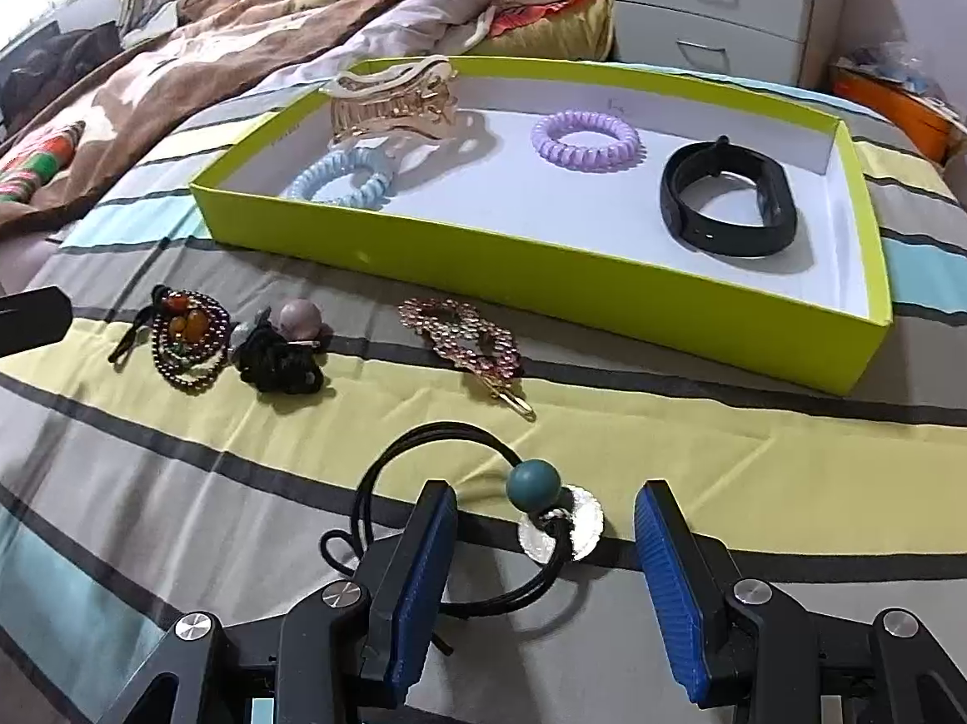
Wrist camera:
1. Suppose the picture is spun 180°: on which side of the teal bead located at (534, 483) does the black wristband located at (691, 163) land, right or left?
Left
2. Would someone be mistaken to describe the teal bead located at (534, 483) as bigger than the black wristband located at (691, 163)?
Yes
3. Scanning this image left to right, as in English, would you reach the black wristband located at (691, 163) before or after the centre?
After
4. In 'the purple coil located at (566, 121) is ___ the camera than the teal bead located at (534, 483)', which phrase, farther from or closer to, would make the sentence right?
Farther from
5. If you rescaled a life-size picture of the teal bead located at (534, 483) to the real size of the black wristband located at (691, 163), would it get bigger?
Yes
